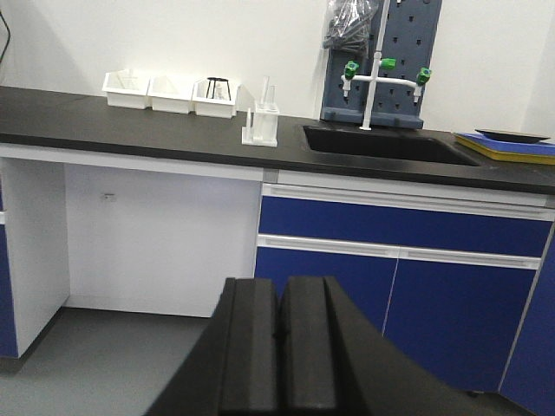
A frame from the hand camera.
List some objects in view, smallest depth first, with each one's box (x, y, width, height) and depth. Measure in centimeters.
- blue cabinet: [255, 247, 141, 83]; 119.0 cm
- blue cabinet: [501, 244, 54, 172]; 123.5 cm
- blue cabinet: [385, 260, 150, 132]; 123.7 cm
- blue tray: [456, 133, 99, 23]; 132.2 cm
- yellow tray: [455, 134, 100, 31]; 133.4 cm
- black shallow dish: [475, 129, 75, 15]; 139.9 cm
- white plastic bin: [193, 79, 47, 40]; 155.4 cm
- clear plastic bag: [323, 0, 56, 56]; 159.5 cm
- black sink: [304, 126, 175, 40]; 159.7 cm
- white plastic bin: [102, 69, 49, 40]; 161.7 cm
- blue pegboard drying rack: [320, 0, 121, 128]; 164.8 cm
- white plastic bin: [147, 75, 47, 39]; 171.0 cm

